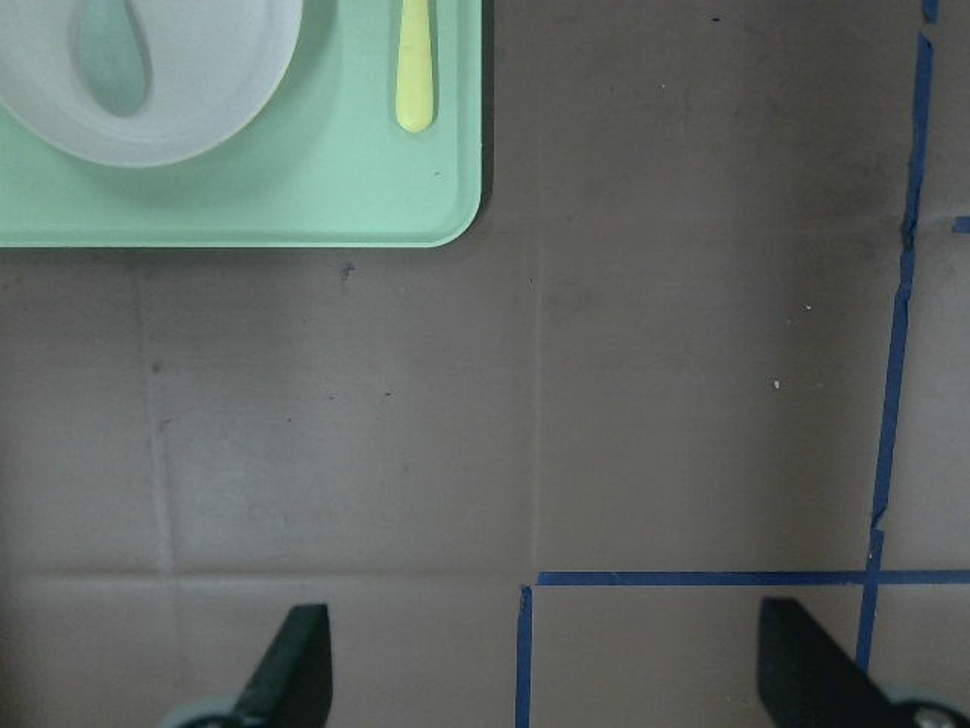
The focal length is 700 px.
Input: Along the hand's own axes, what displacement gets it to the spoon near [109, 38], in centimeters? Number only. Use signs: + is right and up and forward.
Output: -23.6, 22.3, 27.2
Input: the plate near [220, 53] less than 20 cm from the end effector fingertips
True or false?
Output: false
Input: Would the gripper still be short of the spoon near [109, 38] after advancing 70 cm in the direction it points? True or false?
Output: false
